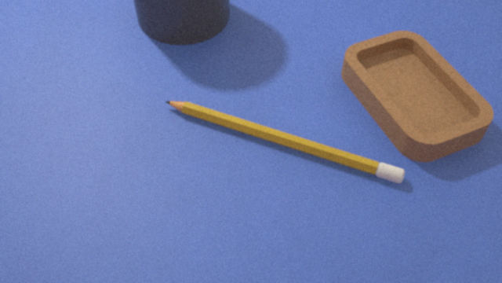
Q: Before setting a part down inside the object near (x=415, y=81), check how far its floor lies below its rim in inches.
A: 0.3
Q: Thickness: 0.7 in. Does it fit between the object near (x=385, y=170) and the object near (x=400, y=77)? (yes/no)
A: no
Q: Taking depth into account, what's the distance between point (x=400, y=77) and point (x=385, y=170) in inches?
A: 2.6
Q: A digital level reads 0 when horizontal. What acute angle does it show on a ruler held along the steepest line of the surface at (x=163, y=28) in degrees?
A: 89
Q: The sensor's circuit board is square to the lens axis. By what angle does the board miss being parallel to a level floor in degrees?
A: 39
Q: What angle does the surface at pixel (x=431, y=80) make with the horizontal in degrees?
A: 1
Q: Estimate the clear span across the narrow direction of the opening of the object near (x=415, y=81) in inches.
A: 1.5
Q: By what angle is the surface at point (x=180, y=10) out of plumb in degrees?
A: 1
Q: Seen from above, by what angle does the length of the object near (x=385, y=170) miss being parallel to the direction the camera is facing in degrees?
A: 69
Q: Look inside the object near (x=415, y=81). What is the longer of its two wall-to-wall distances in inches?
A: 2.6
